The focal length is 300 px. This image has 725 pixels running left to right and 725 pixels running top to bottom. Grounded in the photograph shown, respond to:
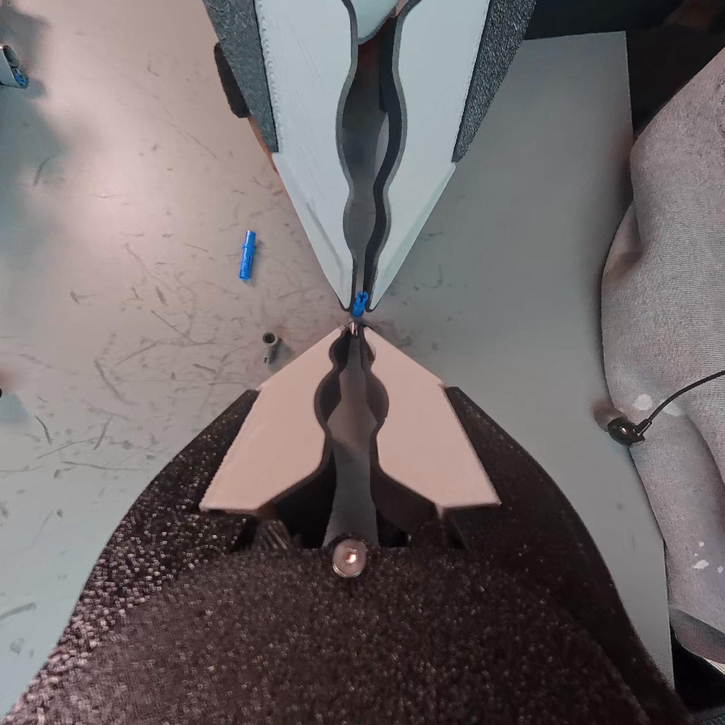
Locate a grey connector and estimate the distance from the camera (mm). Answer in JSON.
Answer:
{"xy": [269, 340], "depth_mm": 149}

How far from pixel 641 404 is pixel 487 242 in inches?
4.43

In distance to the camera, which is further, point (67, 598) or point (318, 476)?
point (67, 598)

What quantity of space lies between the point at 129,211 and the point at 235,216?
0.167 feet

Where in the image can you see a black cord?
(666,400)

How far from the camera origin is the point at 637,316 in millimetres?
145

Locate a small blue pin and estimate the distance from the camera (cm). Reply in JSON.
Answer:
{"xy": [360, 304], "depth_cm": 13.7}

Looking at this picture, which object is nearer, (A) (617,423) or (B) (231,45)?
(B) (231,45)

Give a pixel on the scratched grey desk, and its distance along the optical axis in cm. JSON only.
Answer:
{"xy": [118, 273], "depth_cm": 14.7}

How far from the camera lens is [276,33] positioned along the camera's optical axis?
81mm

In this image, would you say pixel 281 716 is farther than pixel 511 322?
No

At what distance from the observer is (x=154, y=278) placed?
149mm

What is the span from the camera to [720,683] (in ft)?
0.733

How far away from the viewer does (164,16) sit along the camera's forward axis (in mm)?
164

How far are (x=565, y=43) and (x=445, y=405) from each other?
252mm

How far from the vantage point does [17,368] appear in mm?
138

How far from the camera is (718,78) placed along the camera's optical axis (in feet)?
0.446

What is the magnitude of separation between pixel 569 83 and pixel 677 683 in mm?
418

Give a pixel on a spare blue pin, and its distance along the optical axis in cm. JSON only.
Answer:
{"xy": [247, 256], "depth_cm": 15.0}

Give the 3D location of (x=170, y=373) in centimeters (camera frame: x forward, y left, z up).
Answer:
(14.5, 9.2, -0.5)

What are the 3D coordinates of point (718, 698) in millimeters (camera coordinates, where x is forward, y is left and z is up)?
(214, -251, -236)

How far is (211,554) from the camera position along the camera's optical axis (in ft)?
0.182
